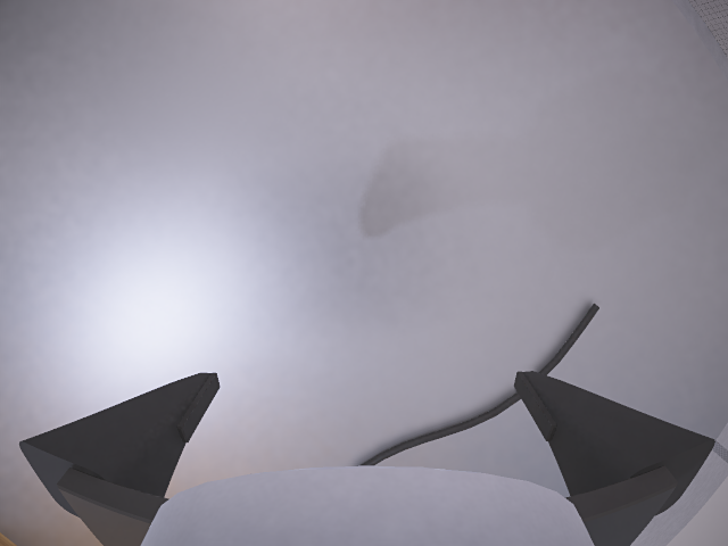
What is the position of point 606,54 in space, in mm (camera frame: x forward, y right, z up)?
(146, 144, 130)

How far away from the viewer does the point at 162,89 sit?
135 millimetres

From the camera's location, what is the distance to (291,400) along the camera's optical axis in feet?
0.60

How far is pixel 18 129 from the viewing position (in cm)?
12.5

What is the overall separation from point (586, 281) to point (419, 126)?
131mm

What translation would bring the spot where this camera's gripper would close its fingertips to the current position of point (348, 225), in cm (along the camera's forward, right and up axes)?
(6.4, -0.8, 5.4)

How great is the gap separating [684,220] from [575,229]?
11.4 centimetres

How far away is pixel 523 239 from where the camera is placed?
0.558ft

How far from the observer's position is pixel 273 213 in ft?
0.51

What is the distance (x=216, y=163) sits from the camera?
0.15 metres

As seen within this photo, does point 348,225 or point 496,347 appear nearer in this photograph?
point 348,225

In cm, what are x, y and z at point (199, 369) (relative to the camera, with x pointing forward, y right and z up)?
(17.3, -8.9, -5.2)

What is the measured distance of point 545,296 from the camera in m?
0.18

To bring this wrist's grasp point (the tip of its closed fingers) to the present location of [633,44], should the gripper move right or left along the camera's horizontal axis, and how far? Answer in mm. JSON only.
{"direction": "right", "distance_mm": 170}

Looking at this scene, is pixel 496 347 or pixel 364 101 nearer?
pixel 364 101

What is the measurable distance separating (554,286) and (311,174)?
14.3 cm

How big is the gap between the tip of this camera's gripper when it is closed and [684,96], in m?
0.28

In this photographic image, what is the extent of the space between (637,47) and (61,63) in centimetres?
34.6

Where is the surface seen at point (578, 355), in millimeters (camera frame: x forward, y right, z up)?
(194, 137, -53)

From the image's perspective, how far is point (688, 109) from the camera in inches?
6.19

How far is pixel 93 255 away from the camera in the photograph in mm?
151

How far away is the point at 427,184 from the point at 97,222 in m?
0.17

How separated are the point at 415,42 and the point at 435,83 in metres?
0.02
